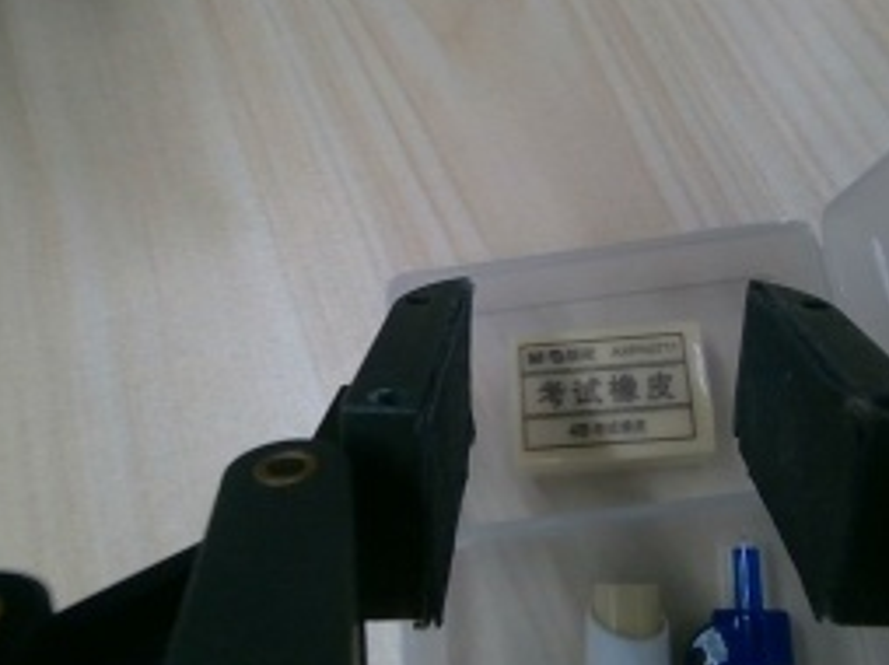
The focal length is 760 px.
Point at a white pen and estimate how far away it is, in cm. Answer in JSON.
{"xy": [631, 642], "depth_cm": 11.1}
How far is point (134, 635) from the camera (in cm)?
6.2
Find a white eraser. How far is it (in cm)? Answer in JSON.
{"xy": [614, 397], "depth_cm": 12.3}
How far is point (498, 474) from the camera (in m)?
0.14
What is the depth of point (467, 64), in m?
0.17
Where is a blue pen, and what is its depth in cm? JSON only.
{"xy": [736, 635], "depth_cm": 11.2}
